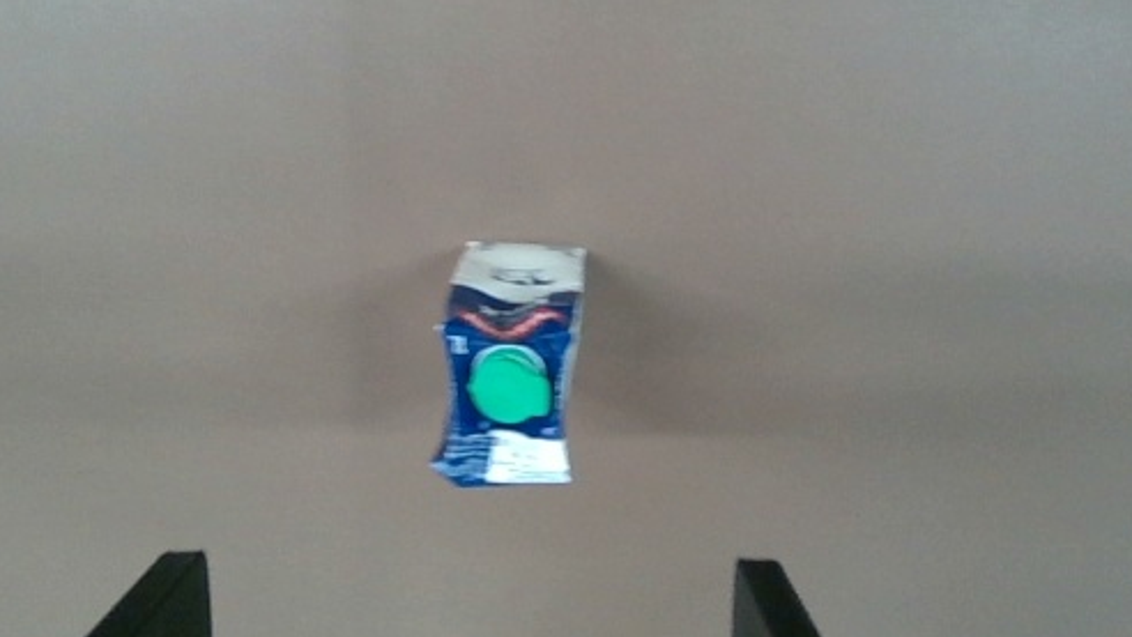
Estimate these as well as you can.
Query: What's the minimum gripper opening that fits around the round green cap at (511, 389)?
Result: My estimate is 37 mm.
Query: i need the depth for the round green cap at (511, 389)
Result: 415 mm or so.
